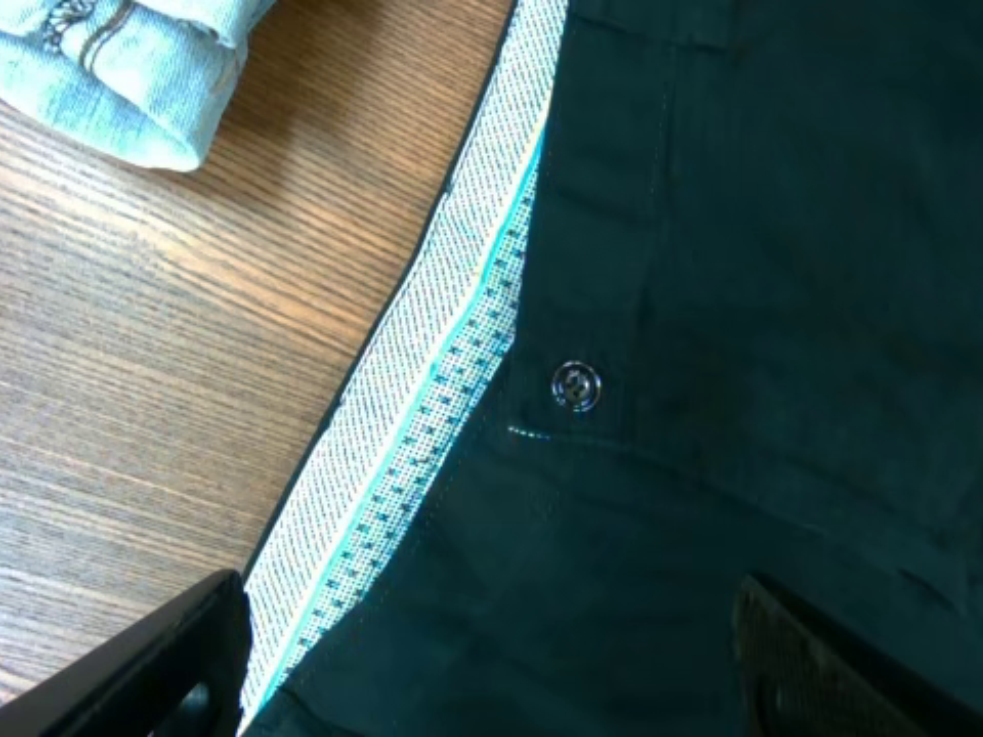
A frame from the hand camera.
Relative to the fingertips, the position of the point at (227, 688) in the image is lower.
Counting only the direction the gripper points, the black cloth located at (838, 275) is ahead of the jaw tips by 5 in.
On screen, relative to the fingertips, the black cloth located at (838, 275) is higher.
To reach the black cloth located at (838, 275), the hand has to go right.
